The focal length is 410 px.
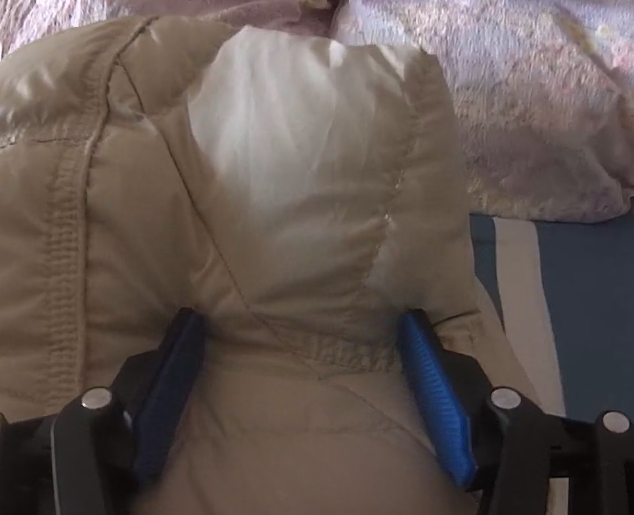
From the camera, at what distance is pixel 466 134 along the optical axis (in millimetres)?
207

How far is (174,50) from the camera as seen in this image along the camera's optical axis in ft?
0.418

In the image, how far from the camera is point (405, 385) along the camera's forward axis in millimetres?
109

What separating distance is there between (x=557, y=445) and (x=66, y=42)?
0.664ft

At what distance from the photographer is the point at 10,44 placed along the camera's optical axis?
23.8 cm

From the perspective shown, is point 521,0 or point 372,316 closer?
point 372,316

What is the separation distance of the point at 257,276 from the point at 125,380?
1.82 inches

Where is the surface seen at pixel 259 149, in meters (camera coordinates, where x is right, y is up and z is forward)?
(-0.016, 0.031, 0.110)

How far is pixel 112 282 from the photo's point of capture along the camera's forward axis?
10.4 centimetres

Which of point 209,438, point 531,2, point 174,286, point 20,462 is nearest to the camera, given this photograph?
point 20,462

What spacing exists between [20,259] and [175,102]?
73 millimetres

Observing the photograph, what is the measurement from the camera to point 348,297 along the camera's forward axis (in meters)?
0.109

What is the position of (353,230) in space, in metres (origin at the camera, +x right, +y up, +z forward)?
(0.010, 0.007, 0.107)

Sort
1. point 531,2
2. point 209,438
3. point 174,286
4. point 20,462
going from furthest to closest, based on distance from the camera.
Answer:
point 531,2, point 174,286, point 209,438, point 20,462

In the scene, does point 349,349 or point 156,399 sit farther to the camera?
point 349,349

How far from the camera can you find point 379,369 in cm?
11.3

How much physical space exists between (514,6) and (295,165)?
0.183 metres

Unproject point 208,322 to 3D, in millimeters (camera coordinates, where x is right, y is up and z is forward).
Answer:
(-32, -20, 115)

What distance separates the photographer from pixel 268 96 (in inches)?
4.44

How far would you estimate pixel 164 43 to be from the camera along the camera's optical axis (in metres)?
0.127

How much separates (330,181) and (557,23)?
0.606ft

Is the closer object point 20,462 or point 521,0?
point 20,462
